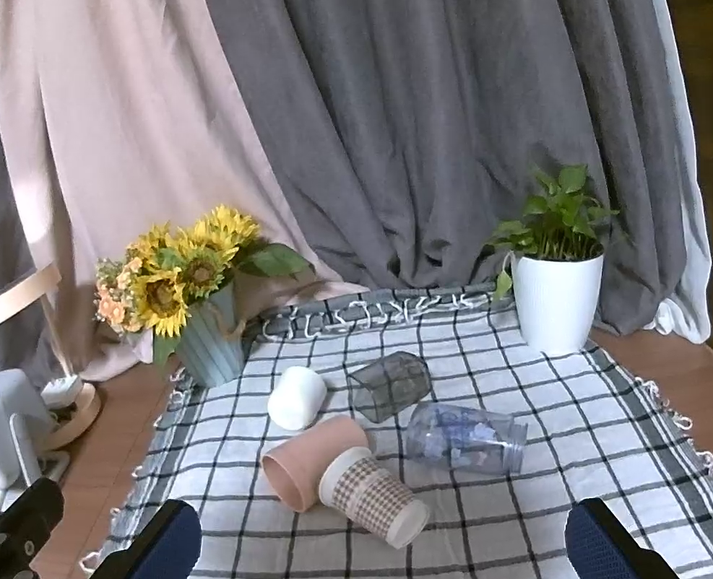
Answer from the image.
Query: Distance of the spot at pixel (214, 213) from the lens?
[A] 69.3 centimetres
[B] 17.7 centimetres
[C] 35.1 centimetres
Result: [A]
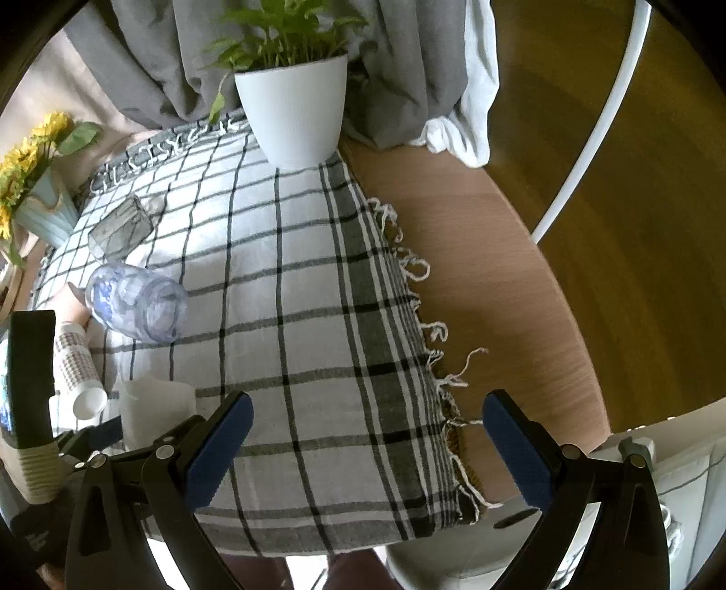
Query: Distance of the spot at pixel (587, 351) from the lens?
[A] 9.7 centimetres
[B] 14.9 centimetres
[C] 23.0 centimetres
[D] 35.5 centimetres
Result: [C]
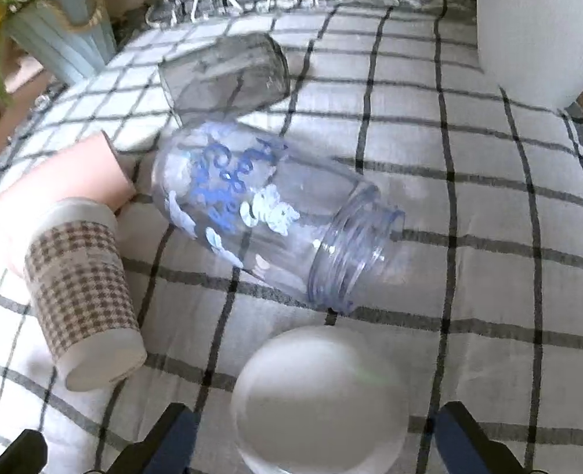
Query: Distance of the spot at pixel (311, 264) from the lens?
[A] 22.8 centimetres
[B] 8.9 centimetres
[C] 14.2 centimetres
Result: [C]
